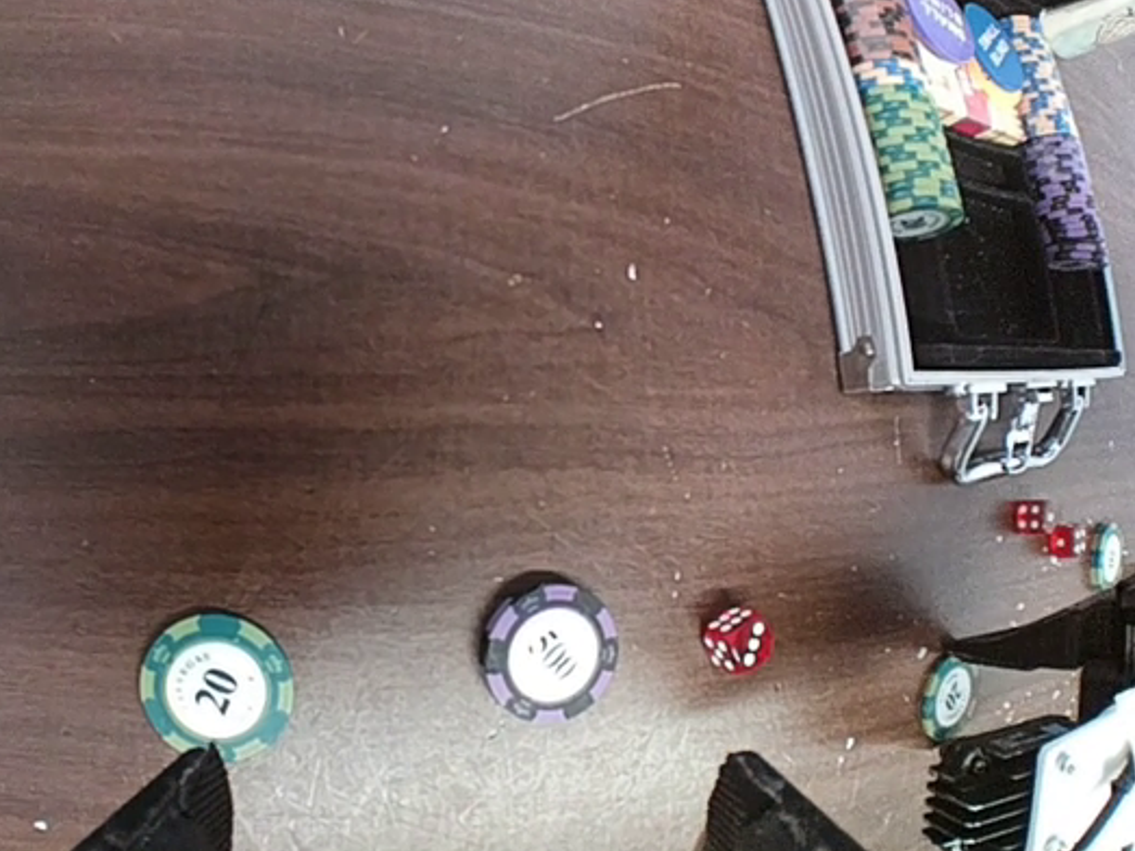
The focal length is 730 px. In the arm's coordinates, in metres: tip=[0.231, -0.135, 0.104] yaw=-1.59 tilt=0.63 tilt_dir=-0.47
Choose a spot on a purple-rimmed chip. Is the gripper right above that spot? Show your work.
Purple-rimmed chip: at (554, 637)
Spot straight below the gripper: (360, 663)
Offset right in the image ≈ 0.053 m
Offset up in the image ≈ 0.006 m
Image right, in the arm's axes = (cos(yaw), sin(yaw)) = (cos(-1.59), sin(-1.59)) = (-0.019, -1.000)
Image up, in the arm's axes = (-sin(yaw), cos(yaw)) = (1.000, -0.019)
Move = offset right × image right + offset up × image up = 0.053 × (-0.019, -1.000) + 0.006 × (1.000, -0.019) = (0.005, -0.053) m
Target = tip + move = (0.231, -0.135) + (0.005, -0.053) = (0.236, -0.188) m
Length of the move = √(0.005² + (-0.053)²) = 0.053 m
Lined up (within 0.02 m)? 0.053 ≥ 0.02, so no
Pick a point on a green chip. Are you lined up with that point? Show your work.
Green chip: at (215, 674)
Spot straight below the gripper: (360, 663)
Offset right in the image ≈ -0.038 m
Offset up in the image ≈ -0.002 m
Image right, in the arm's axes = (cos(yaw), sin(yaw)) = (cos(-1.59), sin(-1.59)) = (-0.019, -1.000)
Image up, in the arm's axes = (-sin(yaw), cos(yaw)) = (1.000, -0.019)
Move = offset right × image right + offset up × image up = -0.038 × (-0.019, -1.000) + (-0.002) × (1.000, -0.019) = (-0.001, 0.038) m
Target = tip + move = (0.231, -0.135) + (-0.001, 0.038) = (0.230, -0.097) m
Length of the move = √((-0.001)² + 0.038²) = 0.038 m
Lined up (within 0.02 m)? 0.038 ≥ 0.02, so no
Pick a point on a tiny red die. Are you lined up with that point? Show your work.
Tiny red die: at (1064, 539)
Spot straight below the gripper: (360, 663)
Offset right in the image ≈ 0.336 m
Offset up in the image ≈ 0.018 m
Image right, in the arm's axes = (cos(yaw), sin(yaw)) = (cos(-1.59), sin(-1.59)) = (-0.019, -1.000)
Image up, in the arm's axes = (-sin(yaw), cos(yaw)) = (1.000, -0.019)
Move = offset right × image right + offset up × image up = 0.336 × (-0.019, -1.000) + 0.018 × (1.000, -0.019) = (0.012, -0.336) m
Target = tip + move = (0.231, -0.135) + (0.012, -0.336) = (0.243, -0.471) m
Length of the move = √(0.012² + (-0.336)²) = 0.336 m
Lined up (within 0.02 m)? 0.336 ≥ 0.02, so no
